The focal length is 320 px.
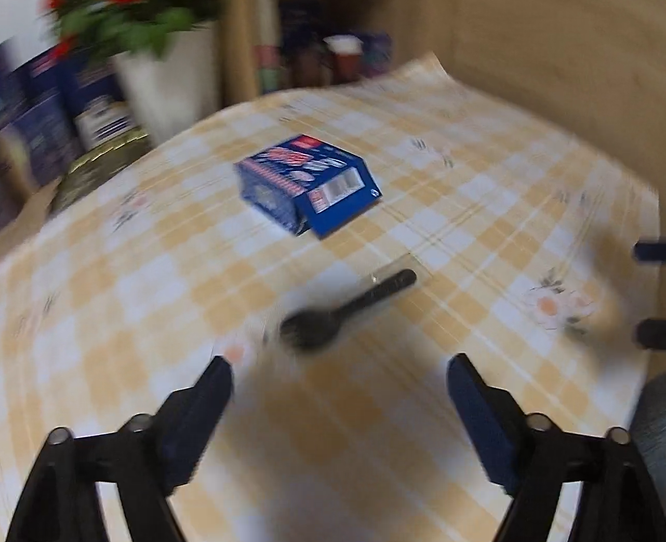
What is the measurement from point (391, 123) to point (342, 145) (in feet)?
0.33

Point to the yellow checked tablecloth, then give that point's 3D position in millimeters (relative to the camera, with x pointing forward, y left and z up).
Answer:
(392, 446), at (147, -31, -91)

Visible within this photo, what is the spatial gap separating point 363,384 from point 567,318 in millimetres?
163

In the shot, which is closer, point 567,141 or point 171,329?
point 171,329

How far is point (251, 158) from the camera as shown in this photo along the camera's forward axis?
0.27m

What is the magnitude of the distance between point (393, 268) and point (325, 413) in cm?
11.4

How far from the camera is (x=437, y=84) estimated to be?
0.57 metres

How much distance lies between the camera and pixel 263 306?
20.7 centimetres

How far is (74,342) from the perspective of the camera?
0.601ft

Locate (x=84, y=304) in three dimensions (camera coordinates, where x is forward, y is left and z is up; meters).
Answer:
(0.208, 0.208, -0.027)

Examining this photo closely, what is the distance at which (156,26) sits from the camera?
23.9cm

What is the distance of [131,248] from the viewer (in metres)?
0.25

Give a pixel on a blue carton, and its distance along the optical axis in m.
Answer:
(306, 188), 0.231 m

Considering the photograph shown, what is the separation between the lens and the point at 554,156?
0.37 metres

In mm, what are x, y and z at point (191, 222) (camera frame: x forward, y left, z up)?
(269, 129, 44)

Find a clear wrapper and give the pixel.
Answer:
(348, 310)

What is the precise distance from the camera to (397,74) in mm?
594

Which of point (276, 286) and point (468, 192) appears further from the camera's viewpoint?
point (468, 192)

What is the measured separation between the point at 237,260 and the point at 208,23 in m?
0.38

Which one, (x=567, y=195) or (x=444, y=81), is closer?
(x=567, y=195)
